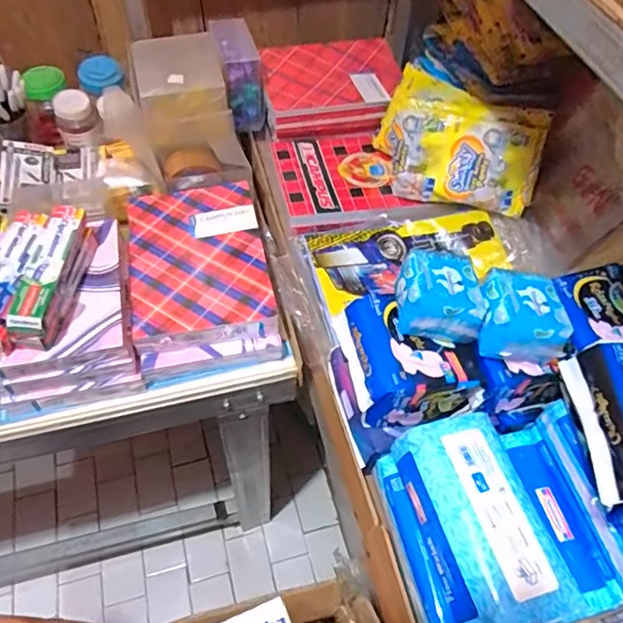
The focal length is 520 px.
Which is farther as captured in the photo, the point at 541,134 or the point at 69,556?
the point at 69,556

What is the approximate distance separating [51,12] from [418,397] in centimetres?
97.7

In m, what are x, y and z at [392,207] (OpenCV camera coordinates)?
(0.128, -0.165, 0.829)

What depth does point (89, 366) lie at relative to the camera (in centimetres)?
60.7

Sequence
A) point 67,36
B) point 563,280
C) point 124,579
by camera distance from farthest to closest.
point 124,579 → point 67,36 → point 563,280

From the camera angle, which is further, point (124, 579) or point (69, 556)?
point (124, 579)

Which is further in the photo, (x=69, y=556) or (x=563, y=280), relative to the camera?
(x=69, y=556)

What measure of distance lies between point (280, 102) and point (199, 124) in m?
0.159

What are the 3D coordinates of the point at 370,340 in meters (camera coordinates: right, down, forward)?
(0.063, 0.031, 0.557)

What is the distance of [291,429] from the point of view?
1.409m

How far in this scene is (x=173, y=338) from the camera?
63.4cm

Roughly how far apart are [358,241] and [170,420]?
0.372 m

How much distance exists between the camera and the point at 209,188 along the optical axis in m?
0.771

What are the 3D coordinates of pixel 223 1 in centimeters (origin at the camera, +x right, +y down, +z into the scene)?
(-16.1, -57.0, 96.3)

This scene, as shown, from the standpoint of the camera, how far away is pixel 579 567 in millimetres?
531

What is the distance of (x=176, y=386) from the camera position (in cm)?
66.7

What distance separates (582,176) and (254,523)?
3.396 feet

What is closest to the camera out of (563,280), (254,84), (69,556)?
(563,280)

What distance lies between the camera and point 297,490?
4.444 feet

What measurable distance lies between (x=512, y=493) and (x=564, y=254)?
42.7 centimetres

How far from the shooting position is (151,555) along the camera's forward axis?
1273 mm

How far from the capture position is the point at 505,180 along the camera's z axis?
2.566 feet

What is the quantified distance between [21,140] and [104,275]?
339mm
